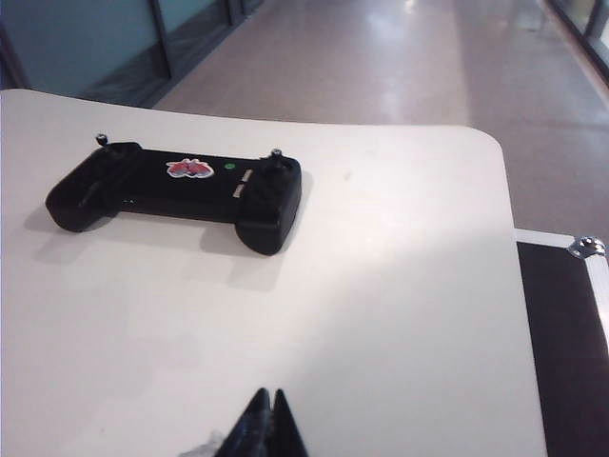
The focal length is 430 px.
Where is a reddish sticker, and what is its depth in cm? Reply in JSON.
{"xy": [191, 168], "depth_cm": 42.4}
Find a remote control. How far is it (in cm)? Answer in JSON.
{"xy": [250, 194], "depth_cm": 37.3}
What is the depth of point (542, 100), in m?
2.143
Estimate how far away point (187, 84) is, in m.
2.442
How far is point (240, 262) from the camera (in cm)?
36.8
